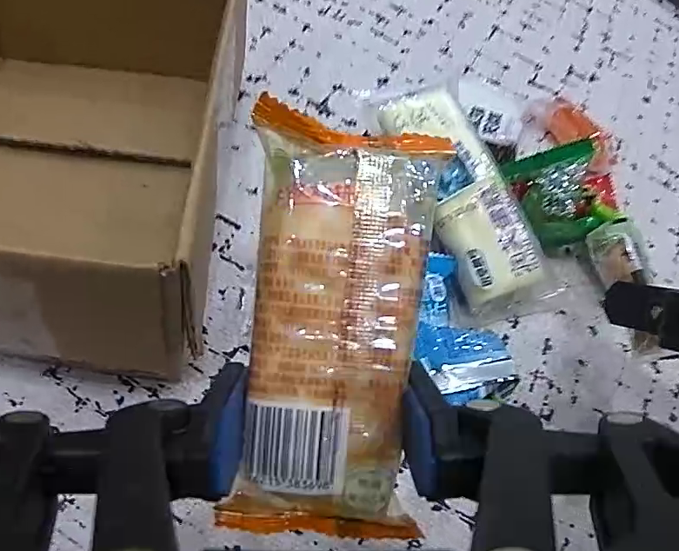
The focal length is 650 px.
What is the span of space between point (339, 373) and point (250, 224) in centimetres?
20.1

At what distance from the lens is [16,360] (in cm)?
25.7

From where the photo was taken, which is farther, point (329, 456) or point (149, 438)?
point (329, 456)

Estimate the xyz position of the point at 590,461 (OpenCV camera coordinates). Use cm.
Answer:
(3.9, 2.9, 9.3)

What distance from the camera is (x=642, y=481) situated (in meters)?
0.076

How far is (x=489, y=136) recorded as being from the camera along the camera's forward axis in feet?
1.112

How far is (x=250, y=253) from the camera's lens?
0.312 m

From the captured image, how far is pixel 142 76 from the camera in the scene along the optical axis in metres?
0.350

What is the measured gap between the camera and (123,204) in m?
0.304

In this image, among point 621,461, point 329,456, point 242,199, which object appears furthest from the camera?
point 242,199

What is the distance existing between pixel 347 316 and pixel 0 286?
0.435 ft

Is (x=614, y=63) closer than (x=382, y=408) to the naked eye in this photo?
No

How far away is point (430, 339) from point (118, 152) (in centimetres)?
18.2

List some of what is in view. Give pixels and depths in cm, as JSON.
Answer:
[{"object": "long orange-edged pastry packet", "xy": [338, 287], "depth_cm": 13.2}]

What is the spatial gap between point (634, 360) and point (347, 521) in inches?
9.33

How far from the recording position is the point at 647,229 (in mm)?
363

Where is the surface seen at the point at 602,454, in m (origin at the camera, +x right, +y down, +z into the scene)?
(0.040, 0.028, 0.090)

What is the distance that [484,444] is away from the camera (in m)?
0.102
